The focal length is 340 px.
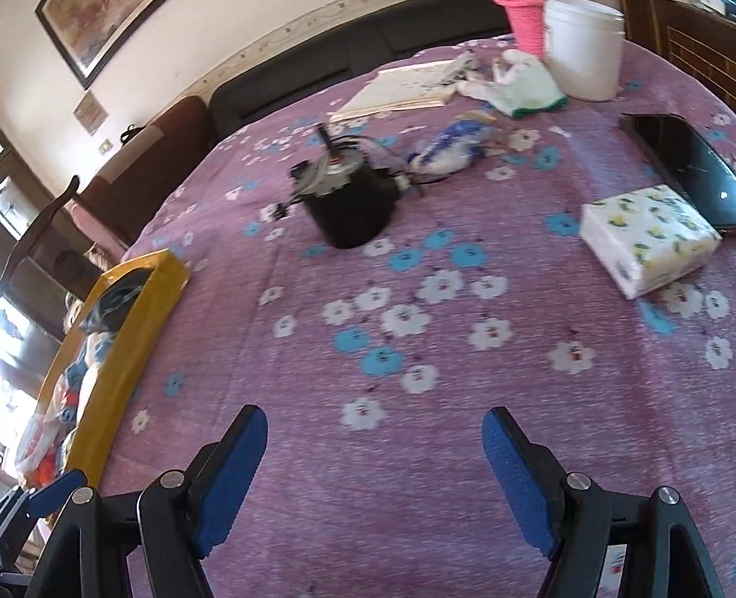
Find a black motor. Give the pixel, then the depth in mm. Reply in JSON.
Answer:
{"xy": [352, 206], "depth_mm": 226}

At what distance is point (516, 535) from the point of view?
100 millimetres

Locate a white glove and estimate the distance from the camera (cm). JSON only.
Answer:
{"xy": [524, 81], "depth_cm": 26.0}

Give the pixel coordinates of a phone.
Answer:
(698, 172)

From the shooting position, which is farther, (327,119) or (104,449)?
(327,119)

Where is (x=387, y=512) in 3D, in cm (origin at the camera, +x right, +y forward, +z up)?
(0.8, 12.7, -9.2)

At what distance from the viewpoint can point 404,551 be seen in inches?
4.46

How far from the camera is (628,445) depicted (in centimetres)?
10.1

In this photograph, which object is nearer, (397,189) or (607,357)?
(607,357)

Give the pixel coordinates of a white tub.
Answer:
(583, 46)

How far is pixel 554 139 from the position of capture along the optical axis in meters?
0.224

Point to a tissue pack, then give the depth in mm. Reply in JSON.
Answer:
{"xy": [649, 240], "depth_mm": 122}

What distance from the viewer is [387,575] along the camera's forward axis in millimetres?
108

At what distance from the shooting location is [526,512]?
2.68 inches

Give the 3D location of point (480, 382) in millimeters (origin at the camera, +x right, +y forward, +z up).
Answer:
(52, 149, -38)

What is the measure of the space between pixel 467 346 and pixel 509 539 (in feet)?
0.308

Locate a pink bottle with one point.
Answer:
(521,10)

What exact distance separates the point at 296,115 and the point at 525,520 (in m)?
0.670

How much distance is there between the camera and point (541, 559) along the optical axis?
9.0cm

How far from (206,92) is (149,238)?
5.392 ft

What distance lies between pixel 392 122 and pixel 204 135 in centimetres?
167.2

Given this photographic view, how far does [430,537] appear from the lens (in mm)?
114

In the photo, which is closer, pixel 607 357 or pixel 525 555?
pixel 525 555
